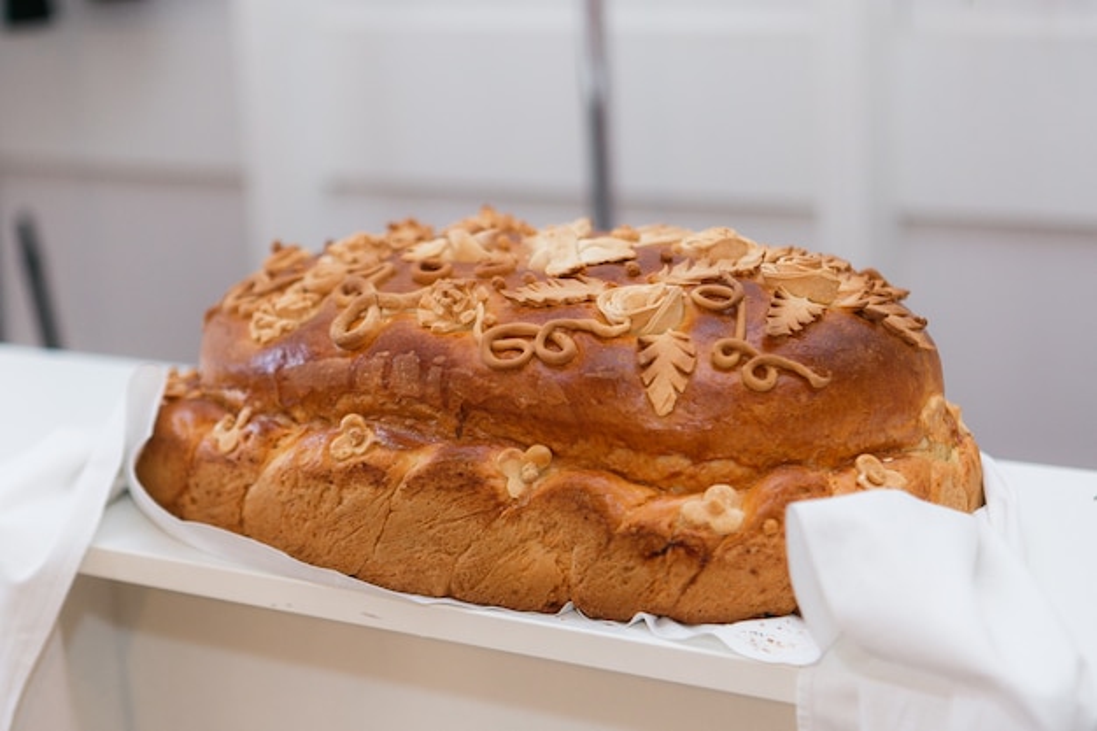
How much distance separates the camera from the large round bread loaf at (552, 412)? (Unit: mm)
about 1102 millimeters

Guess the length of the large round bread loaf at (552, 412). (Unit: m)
about 0.369 meters

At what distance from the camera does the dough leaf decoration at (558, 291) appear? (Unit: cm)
about 113.8 centimeters

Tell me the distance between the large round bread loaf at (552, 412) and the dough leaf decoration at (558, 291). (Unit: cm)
about 6.7 centimeters

